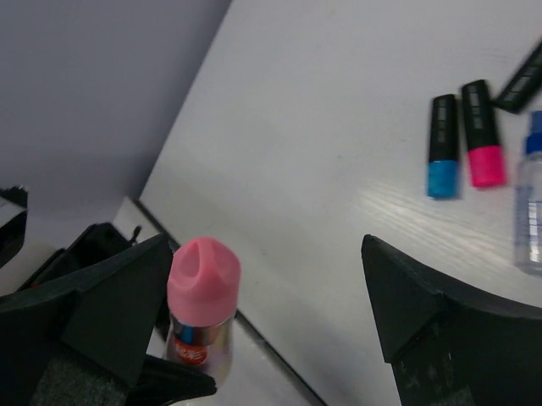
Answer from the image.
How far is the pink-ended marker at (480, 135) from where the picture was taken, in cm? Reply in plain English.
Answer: Seen from the camera, the pink-ended marker at (480, 135) lies at a depth of 29.3 cm.
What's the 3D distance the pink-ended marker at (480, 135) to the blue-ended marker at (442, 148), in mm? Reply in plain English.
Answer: In the real scene, the pink-ended marker at (480, 135) and the blue-ended marker at (442, 148) are separated by 33 mm, point to point.
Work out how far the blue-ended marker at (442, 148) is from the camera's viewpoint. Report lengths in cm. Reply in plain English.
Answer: The camera sees the blue-ended marker at (442, 148) at a depth of 31.2 cm.
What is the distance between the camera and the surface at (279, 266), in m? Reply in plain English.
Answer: Along the camera's viewing axis, the surface at (279, 266) is 0.421 m out.
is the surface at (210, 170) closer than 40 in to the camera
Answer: yep
